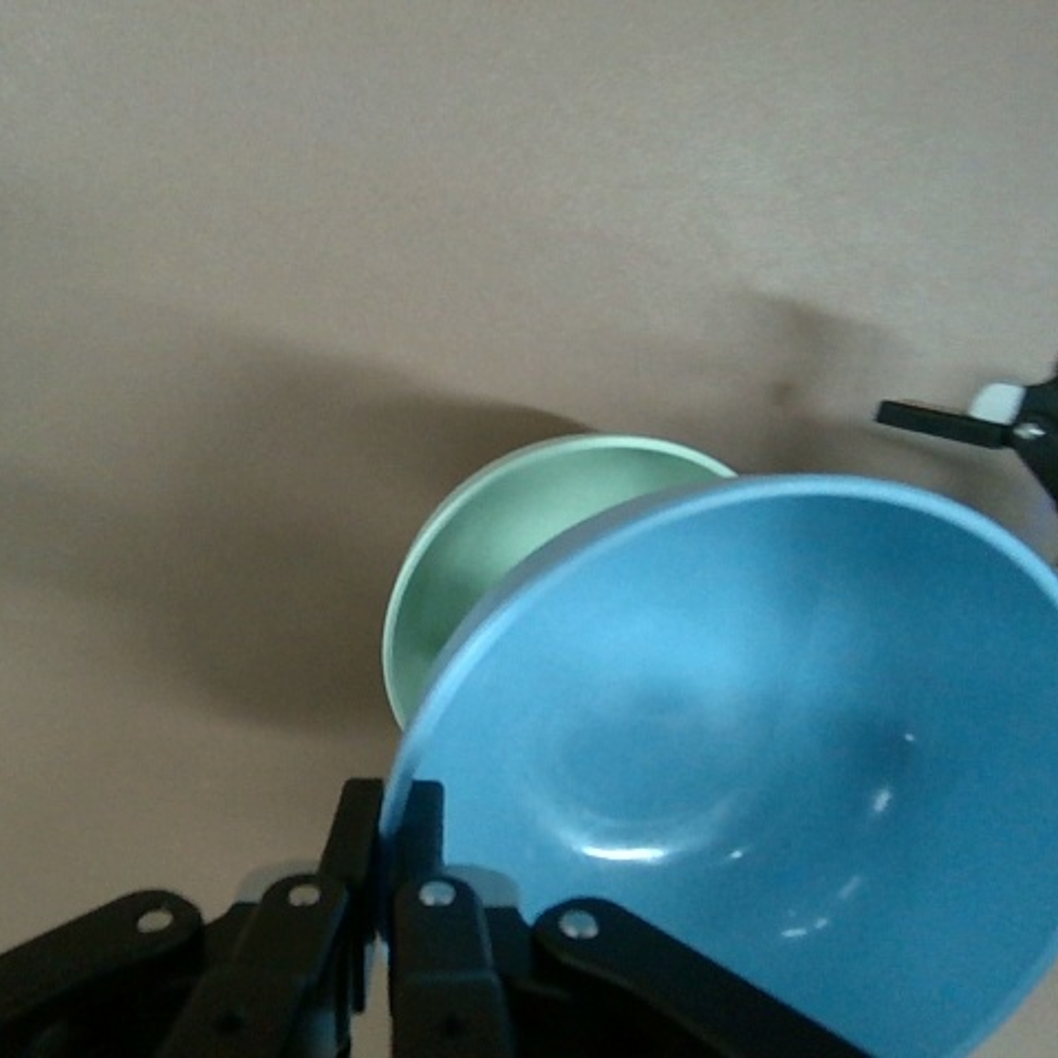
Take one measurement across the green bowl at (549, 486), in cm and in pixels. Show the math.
True size ≈ 9.7 cm
Edge pixels: (381, 645), (650, 438)
Apparent size = √((650 − 381)² + (645 − 438)²) = 339 px
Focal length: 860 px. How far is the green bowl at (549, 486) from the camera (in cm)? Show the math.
Depth = focal length × true size ÷ apparent size = 860 × 9.7 ÷ 339 = 24.6 cm
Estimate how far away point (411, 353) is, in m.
0.280
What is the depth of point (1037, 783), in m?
0.156
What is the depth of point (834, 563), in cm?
16.5
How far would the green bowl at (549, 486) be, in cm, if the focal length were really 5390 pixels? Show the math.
Depth = focal length × true size ÷ apparent size = 5390 × 9.7 ÷ 339 = 154.2 cm
